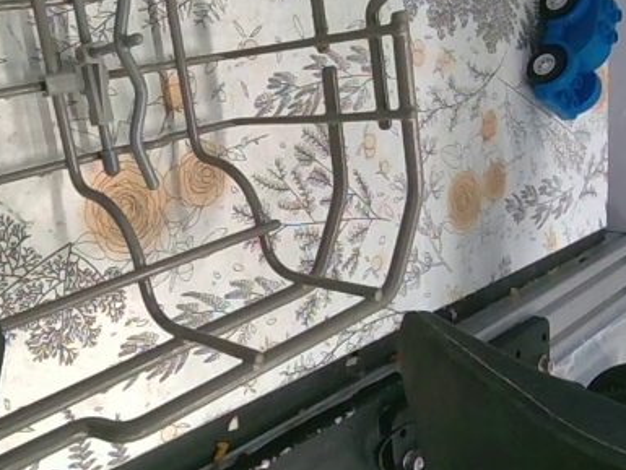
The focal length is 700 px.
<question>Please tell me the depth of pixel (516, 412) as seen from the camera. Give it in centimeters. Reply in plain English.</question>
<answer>I'd say 9.8 centimeters.</answer>
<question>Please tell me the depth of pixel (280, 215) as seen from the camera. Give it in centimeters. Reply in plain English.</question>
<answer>I'd say 34.8 centimeters.</answer>
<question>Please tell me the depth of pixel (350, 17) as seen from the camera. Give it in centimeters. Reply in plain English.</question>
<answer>I'd say 37.4 centimeters.</answer>
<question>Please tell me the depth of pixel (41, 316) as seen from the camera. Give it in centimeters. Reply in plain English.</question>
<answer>I'd say 25.1 centimeters.</answer>
